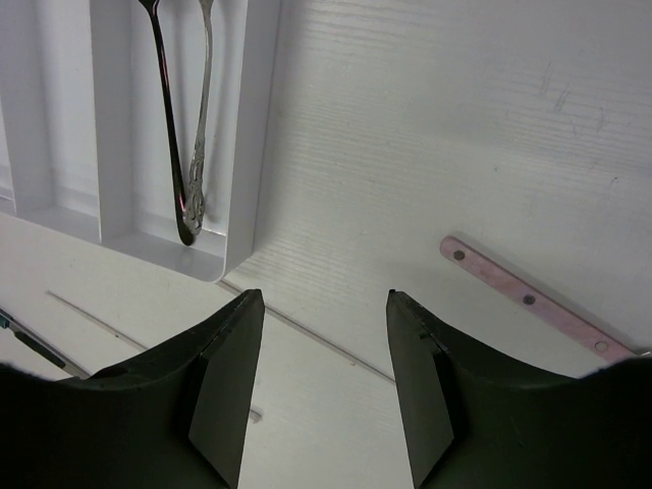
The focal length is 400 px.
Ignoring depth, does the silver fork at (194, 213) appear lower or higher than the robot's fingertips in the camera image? Higher.
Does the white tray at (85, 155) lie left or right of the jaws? Left.
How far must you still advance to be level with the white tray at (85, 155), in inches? 6.4 inches.
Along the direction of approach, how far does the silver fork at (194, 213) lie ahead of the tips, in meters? 0.108 meters.
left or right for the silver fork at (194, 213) Left.
